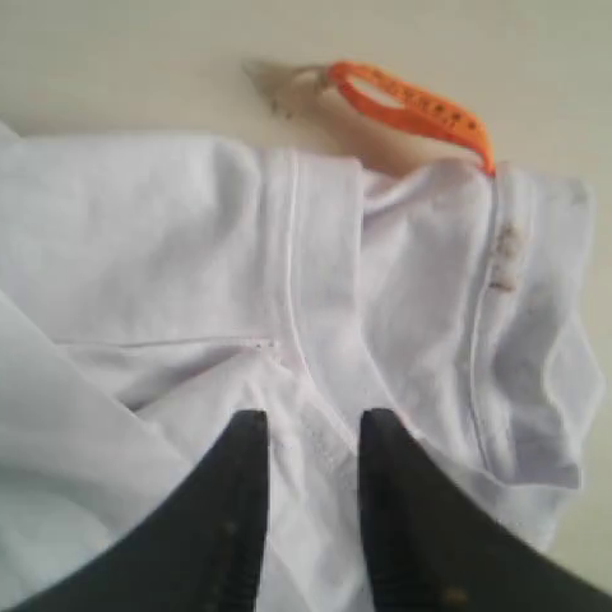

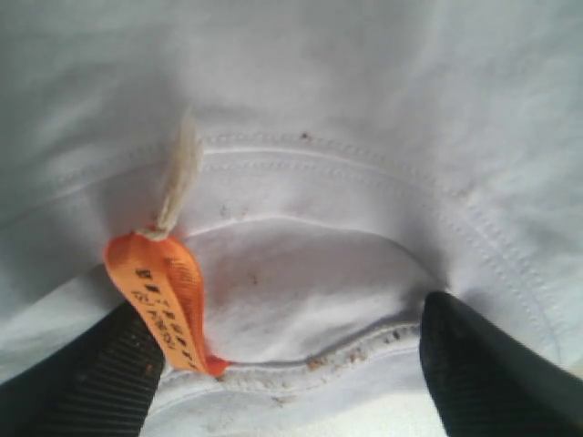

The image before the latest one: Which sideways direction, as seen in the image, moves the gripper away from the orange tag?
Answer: left
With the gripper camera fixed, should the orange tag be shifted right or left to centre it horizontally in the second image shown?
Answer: right
